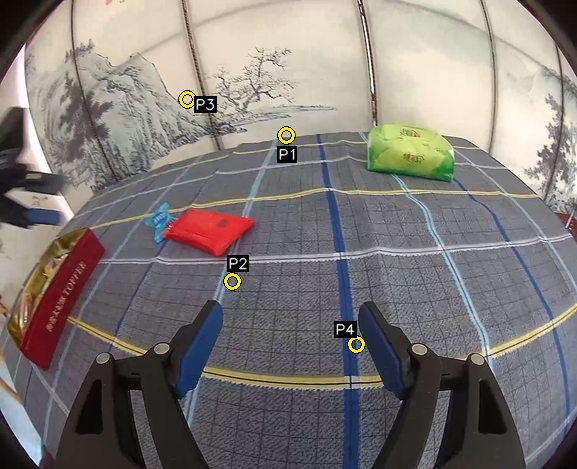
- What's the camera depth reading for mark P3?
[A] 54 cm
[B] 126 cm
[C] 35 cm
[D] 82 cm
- A
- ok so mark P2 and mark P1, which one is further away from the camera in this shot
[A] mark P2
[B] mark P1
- B
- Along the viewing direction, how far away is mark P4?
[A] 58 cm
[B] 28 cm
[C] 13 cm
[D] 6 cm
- C
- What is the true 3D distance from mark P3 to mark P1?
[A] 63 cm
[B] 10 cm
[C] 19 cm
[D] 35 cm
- D
